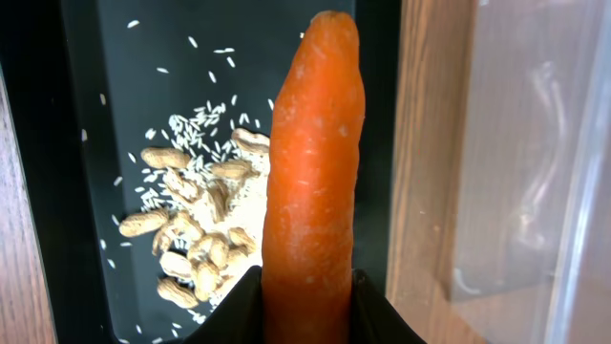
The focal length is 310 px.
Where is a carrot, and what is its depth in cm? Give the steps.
Location: (319, 111)
Edges: (269, 175), (355, 181)
Span in pixels = sqrt((355 - 269)^2 + (181 - 175)^2) = 86 px
Actual span: about 2.2 cm
Distance from the camera = focal length * actual span / span in pixels = 310 * 2.2 / 86 = 7.9 cm
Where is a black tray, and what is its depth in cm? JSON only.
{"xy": [74, 57], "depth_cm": 16.5}
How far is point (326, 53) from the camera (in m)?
0.073
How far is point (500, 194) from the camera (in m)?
0.273
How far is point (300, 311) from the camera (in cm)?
7.4
